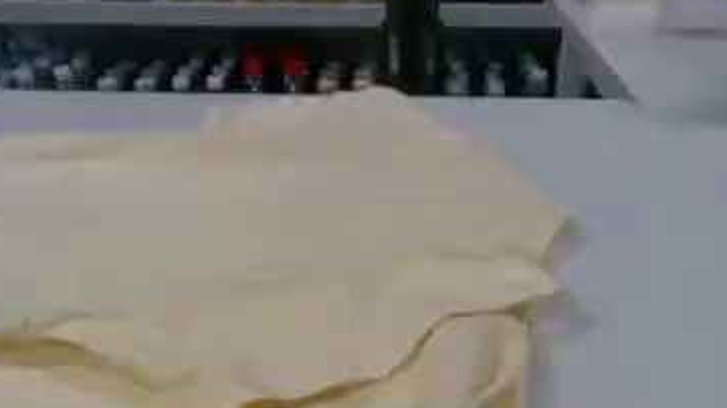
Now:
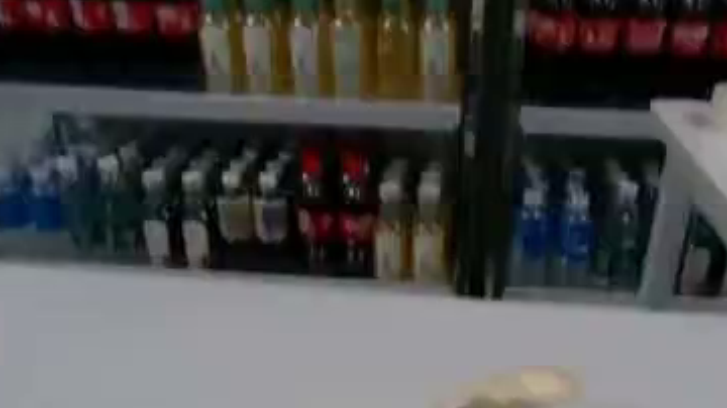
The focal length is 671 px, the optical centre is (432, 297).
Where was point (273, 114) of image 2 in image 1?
[214, 16]
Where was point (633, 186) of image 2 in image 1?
[542, 74]
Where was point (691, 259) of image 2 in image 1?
hidden
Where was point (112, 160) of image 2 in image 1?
[65, 70]
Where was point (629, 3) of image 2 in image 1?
out of view
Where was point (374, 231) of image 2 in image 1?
hidden
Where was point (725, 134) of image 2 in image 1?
[602, 5]
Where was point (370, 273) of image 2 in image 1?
hidden
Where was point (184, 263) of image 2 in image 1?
hidden
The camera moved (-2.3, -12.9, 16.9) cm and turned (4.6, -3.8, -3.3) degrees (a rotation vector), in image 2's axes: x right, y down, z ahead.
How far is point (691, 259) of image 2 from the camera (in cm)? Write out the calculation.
In image 1: hidden, so can't triangulate
Depth by eye ~ 120.8 cm
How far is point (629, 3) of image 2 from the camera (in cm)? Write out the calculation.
In image 1: out of view, so can't triangulate
Depth by eye ~ 104.8 cm
